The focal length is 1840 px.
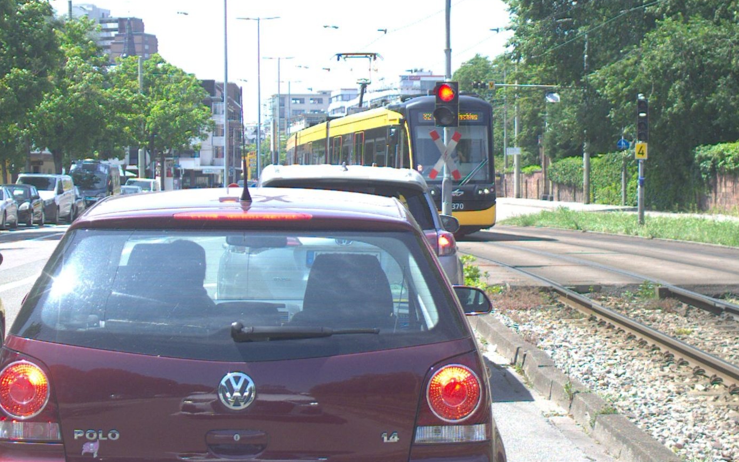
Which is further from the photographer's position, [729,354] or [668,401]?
[729,354]

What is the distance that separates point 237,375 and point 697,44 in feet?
210

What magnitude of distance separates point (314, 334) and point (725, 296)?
1940cm

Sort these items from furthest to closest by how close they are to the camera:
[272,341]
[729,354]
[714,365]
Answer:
[729,354] > [714,365] > [272,341]

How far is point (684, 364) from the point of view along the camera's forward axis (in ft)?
51.0

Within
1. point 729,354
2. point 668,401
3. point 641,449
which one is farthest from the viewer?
point 729,354

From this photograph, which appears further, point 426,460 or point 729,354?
point 729,354

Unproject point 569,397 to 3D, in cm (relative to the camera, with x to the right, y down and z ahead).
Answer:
(141, 117, 1305)

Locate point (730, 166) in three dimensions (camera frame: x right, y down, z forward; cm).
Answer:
(1313, -233, 6714)

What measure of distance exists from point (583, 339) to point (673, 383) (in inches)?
143

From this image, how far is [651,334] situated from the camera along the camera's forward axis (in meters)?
17.9

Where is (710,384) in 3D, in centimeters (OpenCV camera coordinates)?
(260, 116, 1408)

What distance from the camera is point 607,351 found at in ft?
54.5

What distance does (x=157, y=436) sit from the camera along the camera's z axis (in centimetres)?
517

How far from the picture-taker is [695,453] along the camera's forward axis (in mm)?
10415

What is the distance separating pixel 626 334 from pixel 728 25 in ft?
170

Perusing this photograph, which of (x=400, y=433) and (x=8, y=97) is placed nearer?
(x=400, y=433)

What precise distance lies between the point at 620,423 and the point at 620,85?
60159 mm

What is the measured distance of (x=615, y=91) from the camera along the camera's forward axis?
256ft

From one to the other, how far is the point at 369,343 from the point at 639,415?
5357 millimetres

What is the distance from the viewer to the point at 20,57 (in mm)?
71041

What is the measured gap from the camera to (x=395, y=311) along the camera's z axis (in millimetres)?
5337

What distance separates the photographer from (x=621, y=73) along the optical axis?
230 ft
